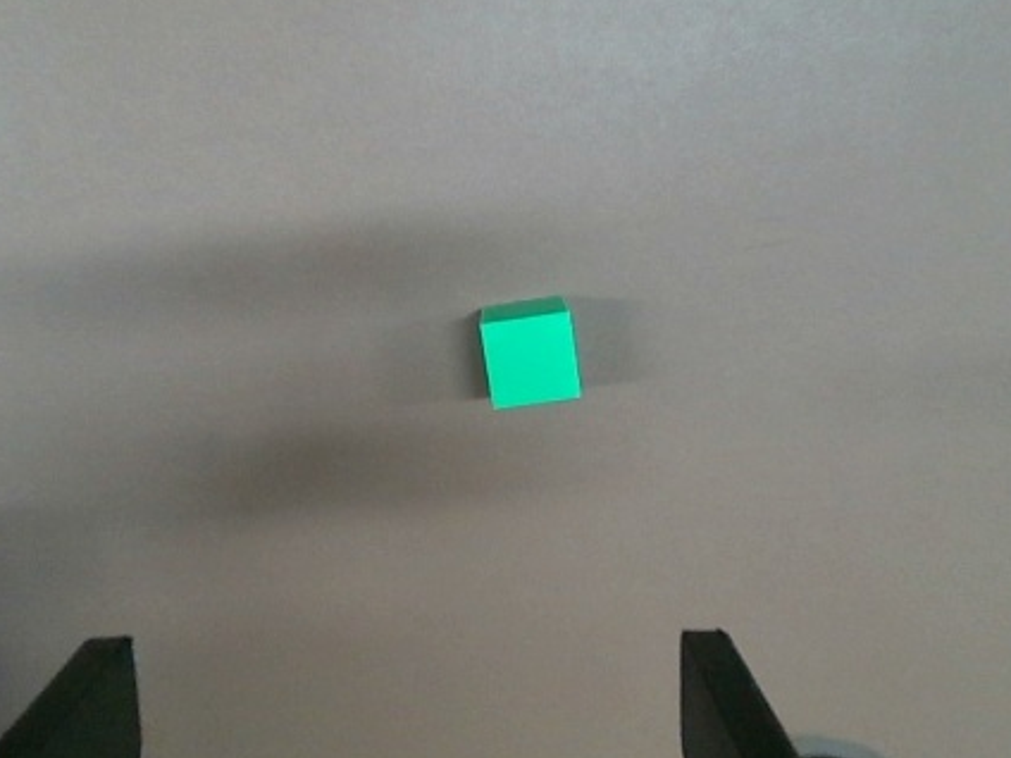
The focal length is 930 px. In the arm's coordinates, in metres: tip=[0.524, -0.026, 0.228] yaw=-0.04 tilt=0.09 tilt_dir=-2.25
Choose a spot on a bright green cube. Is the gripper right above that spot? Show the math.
Bright green cube: pixel (525, 334)
Going straight down, the gripper lands at: (467, 352)
Offset right in the image ≈ 0.025 m
Offset up in the image ≈ 0.013 m
Image right, in the arm's axes = (cos(yaw), sin(yaw)) = (cos(-0.04), sin(-0.04)) = (0.999, -0.040)
Image up, in the arm's axes = (-sin(yaw), cos(yaw)) = (0.040, 0.999)
Move = offset right × image right + offset up × image up = 0.025 × (0.999, -0.040) + 0.013 × (0.040, 0.999) = (0.025, 0.012) m
Goal = tip + move = (0.524, -0.026) + (0.025, 0.012) = (0.549, -0.014) m
Distance to move = √(0.025² + 0.012²) = 0.028 m
Lined up (within 0.02 m)? 0.028 ≥ 0.02, so no
